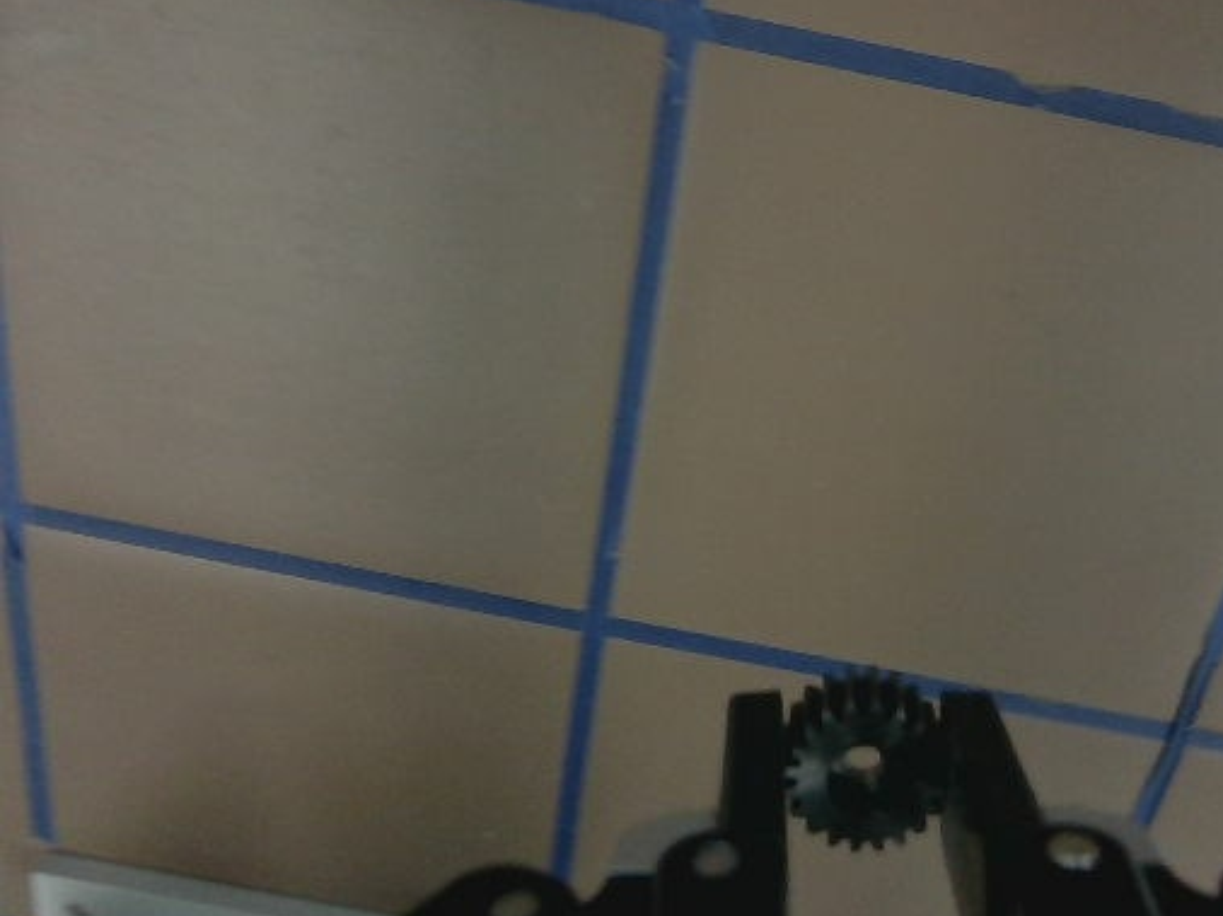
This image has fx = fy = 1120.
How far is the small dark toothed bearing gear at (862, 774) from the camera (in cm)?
14.8
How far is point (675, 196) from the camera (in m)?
0.392
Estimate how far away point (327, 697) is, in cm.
49.3
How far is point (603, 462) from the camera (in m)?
0.437
